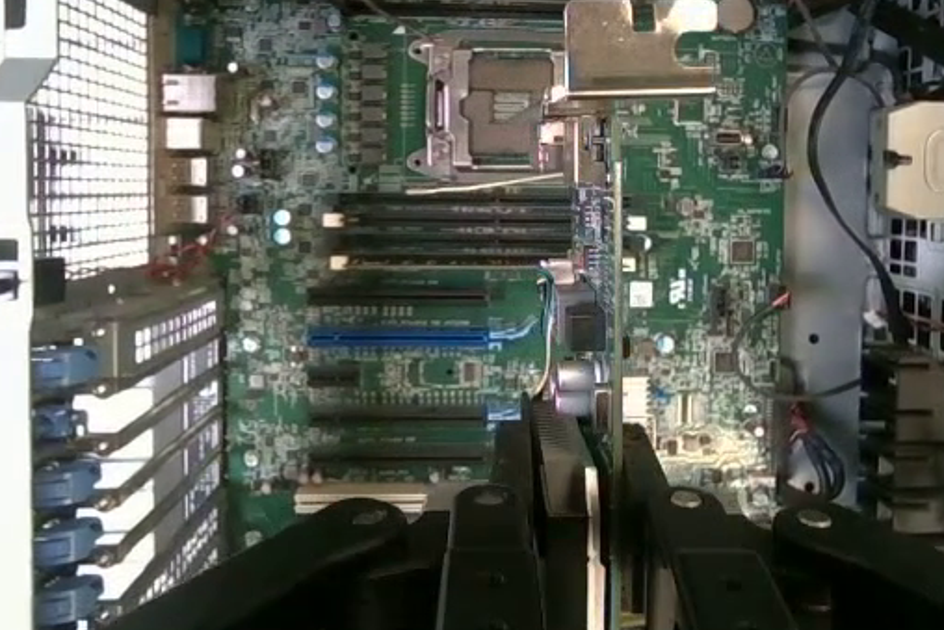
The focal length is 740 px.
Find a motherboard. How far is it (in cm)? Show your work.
Pixel: (458, 207)
Endpoints: (166, 232), (781, 237)
Size in the image = √((781 - 166)² + (237 - 232)²) = 615 px
Physical size ≈ 30.2 cm
Distance = focal length × physical size / size in the image = 740 × 30.2 / 615 = 36.3 cm
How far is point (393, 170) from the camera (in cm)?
36.6
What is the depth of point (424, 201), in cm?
36.6
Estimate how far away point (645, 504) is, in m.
0.12
